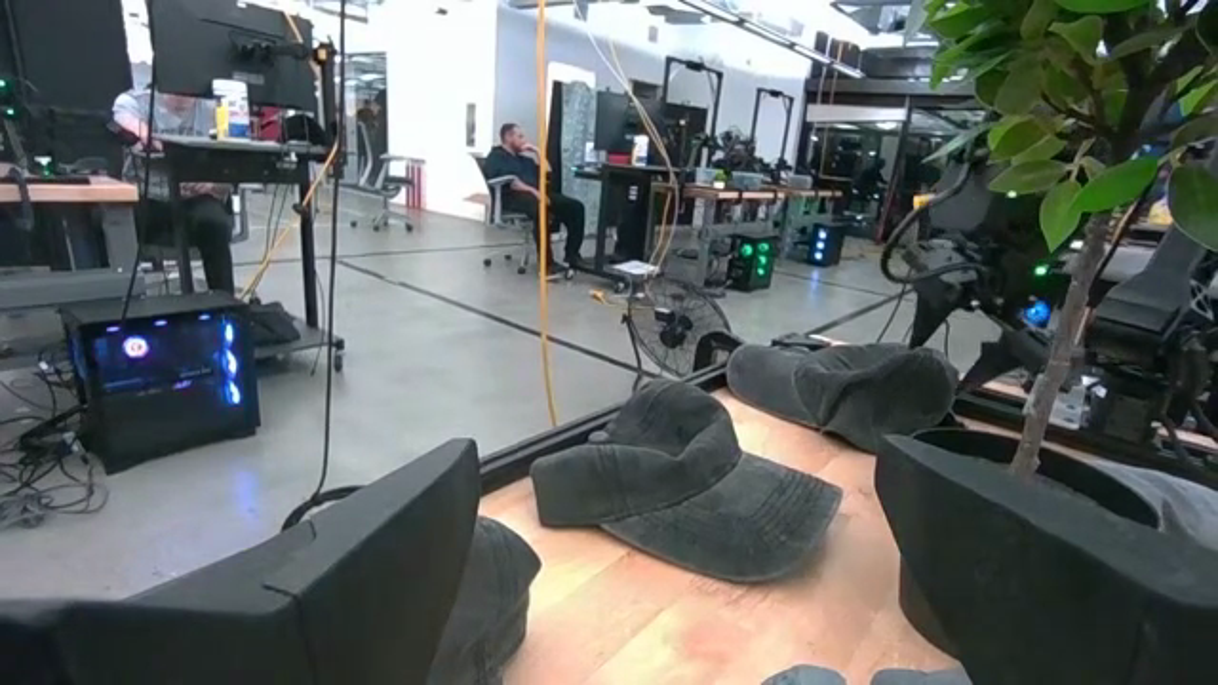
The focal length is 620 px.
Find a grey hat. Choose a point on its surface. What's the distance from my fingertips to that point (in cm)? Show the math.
Where the fingertips would meet: pixel (671, 456), depth ≈ 11.0 cm
Grey hat: pixel (864, 391), depth ≈ 57.5 cm
Forward = object depth − fingertip depth = 57.5 − 11.0 = 46.5 cm
Right of the fingertips ≈ 22.4 cm
Down from the fingertips ≈ 2.0 cm
Total distance = √(forward² + right² + down²) = √(46.5² + 22.4² + 2.0²) = 51.7 cm
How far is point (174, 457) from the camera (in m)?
1.939
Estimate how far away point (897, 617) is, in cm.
34.3
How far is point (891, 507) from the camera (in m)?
0.101
